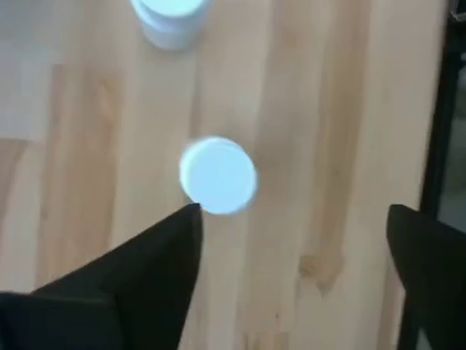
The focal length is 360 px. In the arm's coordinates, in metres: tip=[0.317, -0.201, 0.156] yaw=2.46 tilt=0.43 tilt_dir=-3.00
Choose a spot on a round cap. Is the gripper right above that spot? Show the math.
Round cap: pixel (218, 172)
Spot straight below the gripper: (233, 188)
Error right in the image ≈ -0.008 m
Error up in the image ≈ 0.009 m
Image right, in the arm's axes = (cos(yaw), sin(yaw)) = (cos(2.46), sin(2.46)) = (-0.777, 0.630)
Image up, in the arm's axes = (-sin(yaw), cos(yaw)) = (-0.630, -0.777)
Move = error right · image right + error up · image up = -0.008 · (-0.777, 0.630) + 0.009 · (-0.630, -0.777) = (0.001, -0.012) m
New position = tip + move = (0.317, -0.201) + (0.001, -0.012) = (0.318, -0.213) m
Length of the move = √(0.001² + (-0.012)²) = 0.012 m
Lined up (within 0.02 m)? 0.012 < 0.02, so yes
